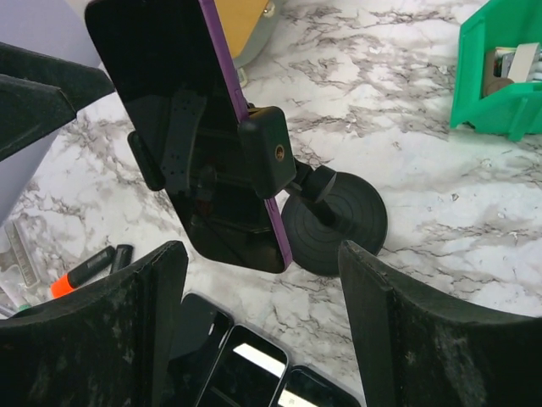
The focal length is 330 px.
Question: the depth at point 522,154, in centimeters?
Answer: 30.9 centimeters.

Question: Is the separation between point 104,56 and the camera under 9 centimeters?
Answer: Nope.

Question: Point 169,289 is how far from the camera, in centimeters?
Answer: 12.5 centimeters.

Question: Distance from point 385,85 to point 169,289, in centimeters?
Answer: 35.7 centimeters.

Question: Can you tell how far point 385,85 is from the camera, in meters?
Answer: 0.387 meters.

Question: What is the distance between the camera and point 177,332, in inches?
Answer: 14.7 inches.

